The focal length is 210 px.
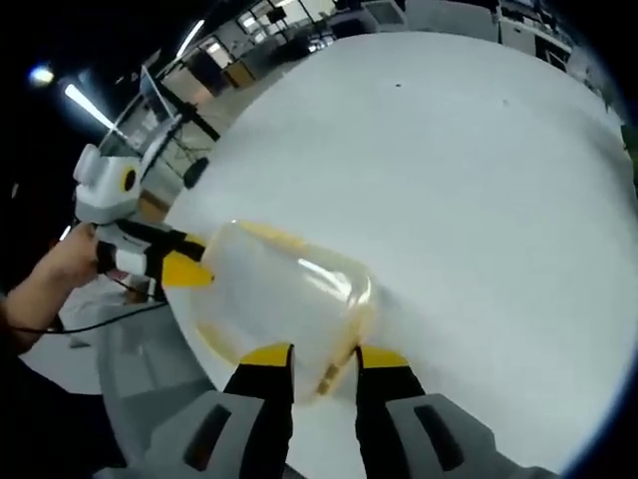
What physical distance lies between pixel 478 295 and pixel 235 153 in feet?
1.727

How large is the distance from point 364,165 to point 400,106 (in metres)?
0.149

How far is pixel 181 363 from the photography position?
25.5 cm

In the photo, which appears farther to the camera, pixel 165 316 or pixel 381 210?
pixel 165 316

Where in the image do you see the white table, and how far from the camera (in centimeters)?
(478, 180), 18.5 centimeters

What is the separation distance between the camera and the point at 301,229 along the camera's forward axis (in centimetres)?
26.1

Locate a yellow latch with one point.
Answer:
(334, 375)

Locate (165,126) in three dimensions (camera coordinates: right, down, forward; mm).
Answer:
(-532, -407, 480)

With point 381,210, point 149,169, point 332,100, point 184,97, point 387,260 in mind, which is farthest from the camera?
point 184,97

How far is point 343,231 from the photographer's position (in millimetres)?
235

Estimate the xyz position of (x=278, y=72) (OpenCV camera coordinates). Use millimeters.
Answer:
(-869, -3428, 3052)

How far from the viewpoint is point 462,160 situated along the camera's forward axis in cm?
20.2

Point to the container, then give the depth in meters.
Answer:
[279,290], 0.208 meters

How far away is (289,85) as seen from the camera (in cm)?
51.7

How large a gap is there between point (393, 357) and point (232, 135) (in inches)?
25.09

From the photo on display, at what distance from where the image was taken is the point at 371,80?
0.349 metres

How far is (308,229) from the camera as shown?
0.256 metres

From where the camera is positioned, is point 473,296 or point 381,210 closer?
point 473,296

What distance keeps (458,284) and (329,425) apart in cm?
18.8

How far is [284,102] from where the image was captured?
0.458 m
